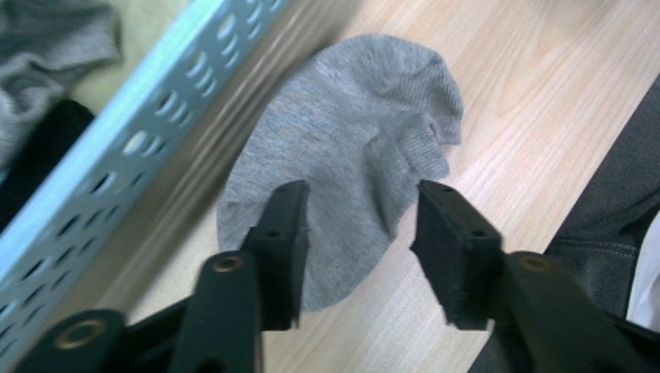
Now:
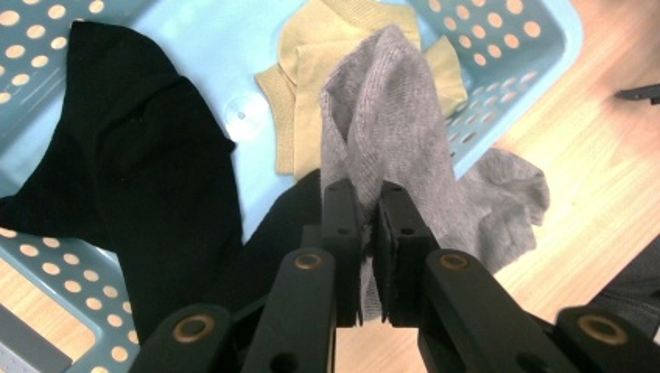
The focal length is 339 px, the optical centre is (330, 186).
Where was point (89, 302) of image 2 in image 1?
out of view
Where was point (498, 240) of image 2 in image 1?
[391, 170]
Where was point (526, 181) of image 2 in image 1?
[420, 75]
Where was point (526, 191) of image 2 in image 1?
[429, 97]
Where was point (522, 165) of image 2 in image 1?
[407, 49]
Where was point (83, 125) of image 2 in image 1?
out of view
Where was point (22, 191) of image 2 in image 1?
out of view
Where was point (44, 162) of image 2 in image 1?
out of view
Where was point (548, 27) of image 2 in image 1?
out of view
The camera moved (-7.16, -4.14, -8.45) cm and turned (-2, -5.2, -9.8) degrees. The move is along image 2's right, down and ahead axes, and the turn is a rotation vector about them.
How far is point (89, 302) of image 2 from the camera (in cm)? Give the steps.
In image 1: out of view, so can't triangulate
Depth ≈ 19.0 cm
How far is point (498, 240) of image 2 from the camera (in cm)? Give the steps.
In image 1: (391, 170)
Lens distortion: small
With the camera's turn undone = (391, 170) rotated by (2, 5.2, 9.8) degrees = (426, 171)
Shift in x = 426 − 498 = -72 px
Pixels from centre = 426 − 330 = 96 px
Depth = (focal length × move right − pixels from centre × move ahead) ÷ shift = (339 × (-7.16) − 96 × (-8.45)) ÷ (-72) = (-2427.24 − (-811.2)) ÷ (-72) = -1616.04 ÷ (-72) = 22.4 cm
